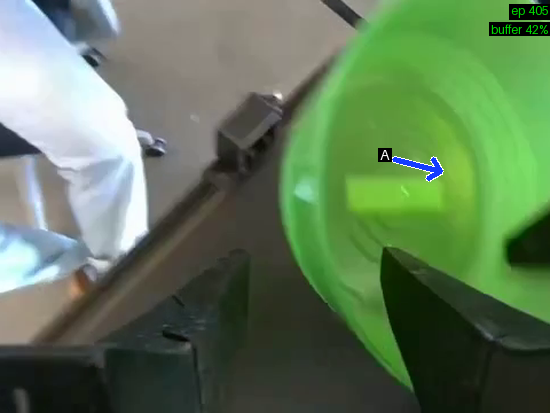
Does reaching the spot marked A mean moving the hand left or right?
right
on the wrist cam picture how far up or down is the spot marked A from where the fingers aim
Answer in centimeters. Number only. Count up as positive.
+1.1
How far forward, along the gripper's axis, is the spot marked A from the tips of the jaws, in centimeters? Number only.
7.0
